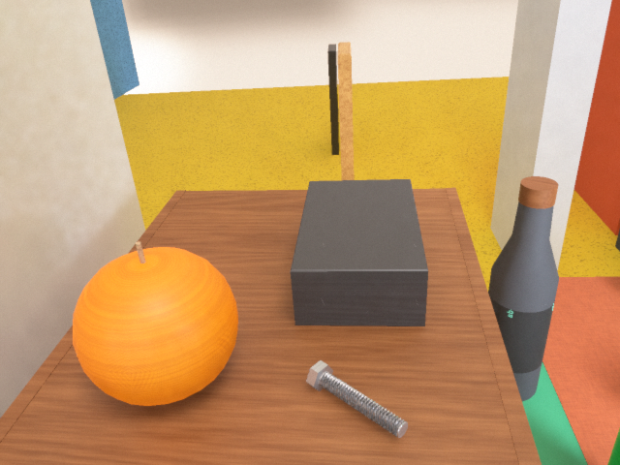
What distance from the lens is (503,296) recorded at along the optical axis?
0.49 meters

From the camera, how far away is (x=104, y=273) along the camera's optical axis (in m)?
0.24

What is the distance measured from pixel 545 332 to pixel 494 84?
4.33 m

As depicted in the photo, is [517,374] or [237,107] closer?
[517,374]

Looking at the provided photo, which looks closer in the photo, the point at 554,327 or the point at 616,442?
the point at 616,442

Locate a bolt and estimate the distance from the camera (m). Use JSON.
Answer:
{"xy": [355, 398], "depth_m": 0.245}

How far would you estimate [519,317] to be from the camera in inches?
19.29

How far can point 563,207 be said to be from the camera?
182.2 cm

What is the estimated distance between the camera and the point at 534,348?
1.664ft

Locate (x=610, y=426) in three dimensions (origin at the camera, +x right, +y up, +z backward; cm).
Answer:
(28.8, -18.6, -50.7)

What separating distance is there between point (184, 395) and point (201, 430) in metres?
0.02

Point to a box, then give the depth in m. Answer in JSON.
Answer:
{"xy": [359, 256], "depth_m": 0.296}

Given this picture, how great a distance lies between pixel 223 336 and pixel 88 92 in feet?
1.01

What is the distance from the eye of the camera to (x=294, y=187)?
2.85 meters

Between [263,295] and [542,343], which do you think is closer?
[263,295]

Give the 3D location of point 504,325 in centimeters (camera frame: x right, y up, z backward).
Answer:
(18.4, -8.8, -50.3)

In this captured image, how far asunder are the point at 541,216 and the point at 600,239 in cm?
201.5

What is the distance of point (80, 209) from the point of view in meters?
0.44

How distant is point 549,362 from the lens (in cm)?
58.5
